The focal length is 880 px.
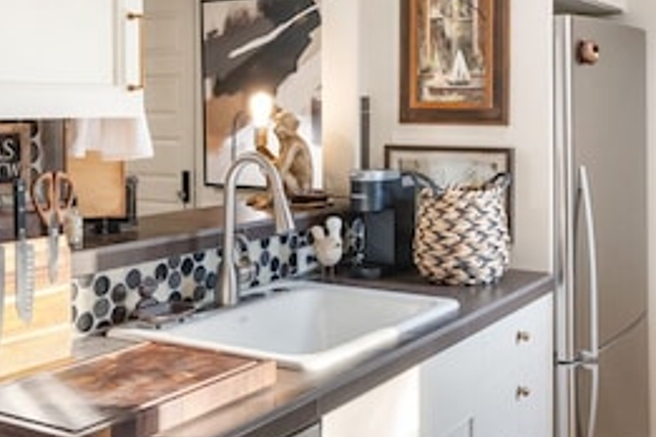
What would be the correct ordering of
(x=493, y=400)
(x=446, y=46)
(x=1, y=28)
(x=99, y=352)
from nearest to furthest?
(x=1, y=28)
(x=99, y=352)
(x=493, y=400)
(x=446, y=46)

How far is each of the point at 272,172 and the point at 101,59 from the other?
55cm

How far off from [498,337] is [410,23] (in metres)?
1.04

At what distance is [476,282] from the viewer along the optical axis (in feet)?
7.91

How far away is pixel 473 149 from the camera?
267 centimetres

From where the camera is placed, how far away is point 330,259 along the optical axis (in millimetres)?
2473

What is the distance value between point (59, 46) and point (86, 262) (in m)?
0.53

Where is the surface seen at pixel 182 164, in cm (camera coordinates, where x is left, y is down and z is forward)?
(71, -28, 449)

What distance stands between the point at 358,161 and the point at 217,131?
1.62m

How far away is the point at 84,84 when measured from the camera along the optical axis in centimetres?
159

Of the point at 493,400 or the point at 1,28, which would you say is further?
the point at 493,400

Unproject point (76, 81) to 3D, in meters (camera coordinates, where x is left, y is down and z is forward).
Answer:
(0.43, -0.24, 1.58)

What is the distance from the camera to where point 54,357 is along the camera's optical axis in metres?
1.76

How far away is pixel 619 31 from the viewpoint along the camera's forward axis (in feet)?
9.06

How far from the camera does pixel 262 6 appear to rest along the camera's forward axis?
4.11 m

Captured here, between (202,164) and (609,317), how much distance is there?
2.30m

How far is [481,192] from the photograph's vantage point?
2.44m

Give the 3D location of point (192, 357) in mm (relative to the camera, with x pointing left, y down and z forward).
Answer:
(240, 248, 1694)

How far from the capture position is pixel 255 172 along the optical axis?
391 centimetres

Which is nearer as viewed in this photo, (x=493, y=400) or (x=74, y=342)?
(x=74, y=342)

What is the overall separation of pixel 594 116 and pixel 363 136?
74cm

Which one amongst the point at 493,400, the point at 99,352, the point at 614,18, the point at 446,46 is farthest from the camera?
the point at 614,18

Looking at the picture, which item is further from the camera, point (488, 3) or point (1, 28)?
point (488, 3)
